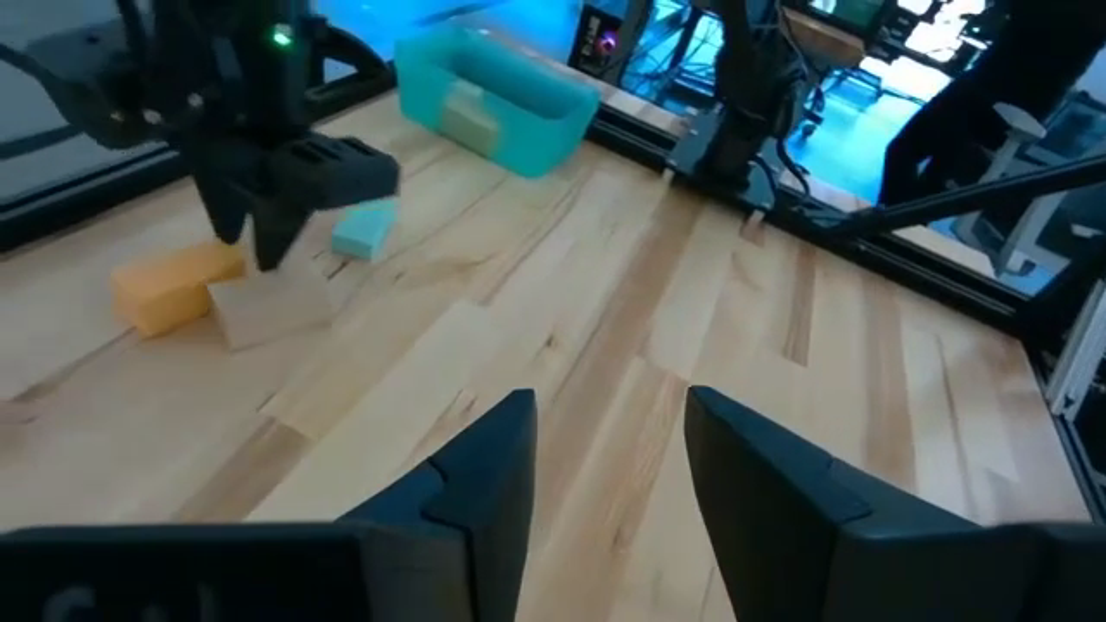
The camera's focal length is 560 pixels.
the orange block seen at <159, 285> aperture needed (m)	0.040
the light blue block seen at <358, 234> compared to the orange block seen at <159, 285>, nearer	orange block
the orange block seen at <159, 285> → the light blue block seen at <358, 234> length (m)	0.132
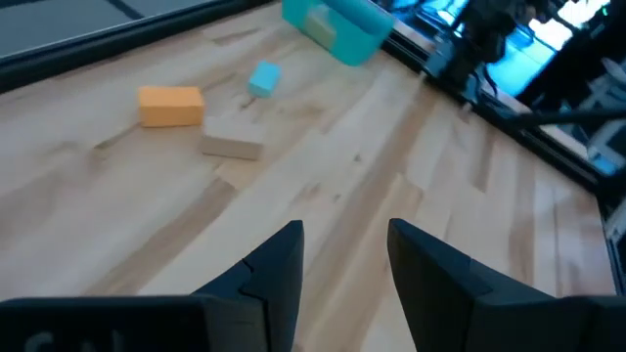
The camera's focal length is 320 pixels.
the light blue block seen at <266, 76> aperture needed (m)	0.033
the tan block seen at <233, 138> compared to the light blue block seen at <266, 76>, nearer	tan block
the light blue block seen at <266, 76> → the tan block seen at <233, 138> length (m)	0.141
